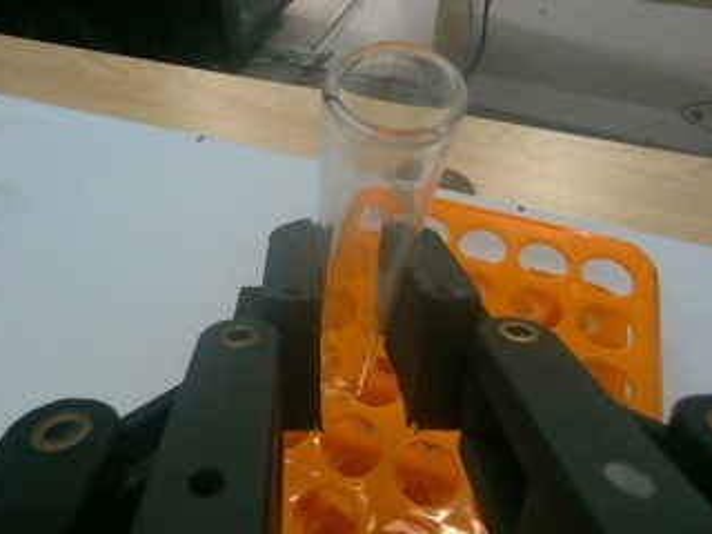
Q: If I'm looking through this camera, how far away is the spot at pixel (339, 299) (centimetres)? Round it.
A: 9 centimetres
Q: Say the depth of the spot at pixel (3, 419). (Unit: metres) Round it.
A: 0.19 metres
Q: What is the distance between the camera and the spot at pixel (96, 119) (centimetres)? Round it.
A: 32 centimetres
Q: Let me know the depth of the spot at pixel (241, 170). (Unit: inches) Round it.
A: 11 inches
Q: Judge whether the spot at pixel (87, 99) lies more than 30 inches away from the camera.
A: no
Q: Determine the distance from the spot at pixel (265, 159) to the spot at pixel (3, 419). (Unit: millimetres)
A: 193 millimetres
